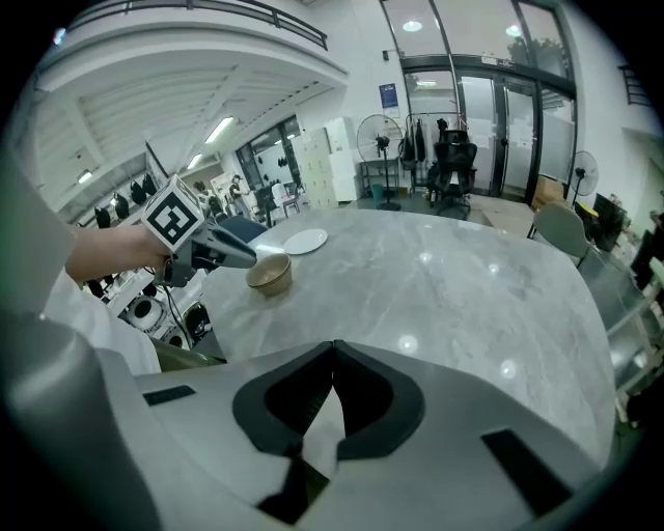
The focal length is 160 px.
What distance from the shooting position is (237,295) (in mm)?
389

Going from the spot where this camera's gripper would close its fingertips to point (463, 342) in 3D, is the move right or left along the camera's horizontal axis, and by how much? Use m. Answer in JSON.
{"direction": "right", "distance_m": 0.204}

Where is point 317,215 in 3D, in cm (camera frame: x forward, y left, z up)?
(71.4, 7.3, 23.2)

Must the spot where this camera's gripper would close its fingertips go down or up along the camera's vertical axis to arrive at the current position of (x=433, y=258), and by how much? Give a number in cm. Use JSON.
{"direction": "up", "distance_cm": 6.7}

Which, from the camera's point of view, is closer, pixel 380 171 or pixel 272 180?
pixel 380 171

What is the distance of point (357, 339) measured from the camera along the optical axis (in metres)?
0.235

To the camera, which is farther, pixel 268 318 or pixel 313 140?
pixel 313 140

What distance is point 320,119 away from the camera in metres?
2.702

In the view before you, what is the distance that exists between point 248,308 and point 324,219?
46.3cm

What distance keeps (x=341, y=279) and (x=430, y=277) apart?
190 mm

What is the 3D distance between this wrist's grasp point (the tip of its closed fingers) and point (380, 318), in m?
0.177

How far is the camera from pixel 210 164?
3924 millimetres

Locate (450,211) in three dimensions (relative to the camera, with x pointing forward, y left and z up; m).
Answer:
(1.953, -1.748, 0.800)

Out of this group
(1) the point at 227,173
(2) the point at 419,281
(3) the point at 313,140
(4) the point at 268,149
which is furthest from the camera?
(1) the point at 227,173

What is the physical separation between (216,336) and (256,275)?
177mm

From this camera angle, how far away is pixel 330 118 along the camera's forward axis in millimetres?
2618

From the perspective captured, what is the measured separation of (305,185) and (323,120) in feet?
5.032

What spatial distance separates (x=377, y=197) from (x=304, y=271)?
112.52 inches

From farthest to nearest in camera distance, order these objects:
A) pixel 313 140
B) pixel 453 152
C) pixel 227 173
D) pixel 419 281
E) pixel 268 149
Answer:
pixel 227 173 → pixel 268 149 → pixel 313 140 → pixel 453 152 → pixel 419 281

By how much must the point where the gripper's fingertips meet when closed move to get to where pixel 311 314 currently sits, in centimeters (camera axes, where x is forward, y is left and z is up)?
(18.7, 3.5, -4.4)

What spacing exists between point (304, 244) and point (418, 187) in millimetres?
3436

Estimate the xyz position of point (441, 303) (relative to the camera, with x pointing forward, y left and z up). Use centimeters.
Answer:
(24.5, -19.4, -7.0)

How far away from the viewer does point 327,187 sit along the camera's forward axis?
329.6cm

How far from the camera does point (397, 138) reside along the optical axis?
2.352 meters

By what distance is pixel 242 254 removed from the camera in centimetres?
25.4

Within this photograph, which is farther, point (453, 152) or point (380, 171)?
point (380, 171)

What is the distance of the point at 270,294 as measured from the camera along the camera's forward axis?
34.3cm
